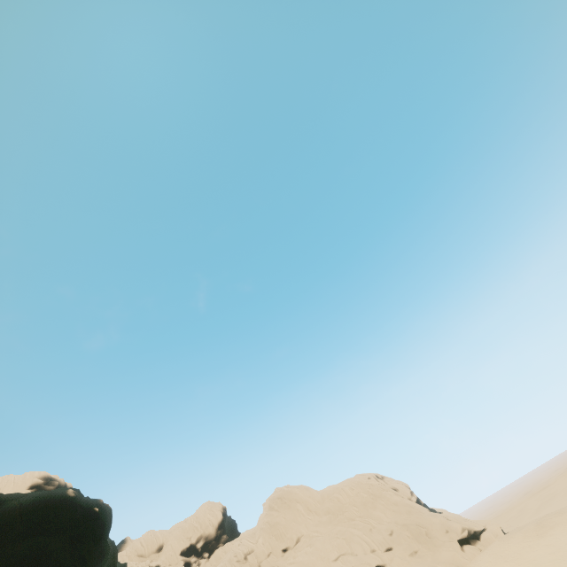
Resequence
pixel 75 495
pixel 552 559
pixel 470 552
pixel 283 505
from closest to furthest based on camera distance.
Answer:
pixel 75 495 < pixel 552 559 < pixel 470 552 < pixel 283 505

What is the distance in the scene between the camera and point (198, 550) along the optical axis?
65.2 m

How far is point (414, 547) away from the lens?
151 ft

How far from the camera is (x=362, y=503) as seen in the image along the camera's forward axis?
56.1 meters

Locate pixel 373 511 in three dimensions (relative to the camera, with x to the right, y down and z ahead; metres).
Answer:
(17.07, 43.30, 53.81)

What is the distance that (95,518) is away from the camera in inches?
763

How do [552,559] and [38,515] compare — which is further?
[552,559]

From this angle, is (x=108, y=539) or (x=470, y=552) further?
(x=470, y=552)

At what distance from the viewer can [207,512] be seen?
7519 centimetres

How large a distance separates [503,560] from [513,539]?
514 centimetres

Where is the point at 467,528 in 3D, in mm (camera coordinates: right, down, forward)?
(29524, 39342, 45531)

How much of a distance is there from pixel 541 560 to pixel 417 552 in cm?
1954

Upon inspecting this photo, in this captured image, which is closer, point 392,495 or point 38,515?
point 38,515

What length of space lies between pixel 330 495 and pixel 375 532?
44.5 feet

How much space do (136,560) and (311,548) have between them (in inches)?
1755

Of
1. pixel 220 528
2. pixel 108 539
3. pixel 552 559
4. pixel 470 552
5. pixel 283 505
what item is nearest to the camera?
pixel 108 539

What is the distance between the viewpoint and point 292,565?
51.5m

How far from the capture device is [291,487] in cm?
6838

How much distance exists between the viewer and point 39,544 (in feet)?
51.3

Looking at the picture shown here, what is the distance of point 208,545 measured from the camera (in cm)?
6706

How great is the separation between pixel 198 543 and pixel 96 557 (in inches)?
2581

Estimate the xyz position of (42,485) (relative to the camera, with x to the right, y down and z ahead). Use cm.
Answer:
(-6570, 5505, 7744)

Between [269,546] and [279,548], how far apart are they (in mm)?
2389
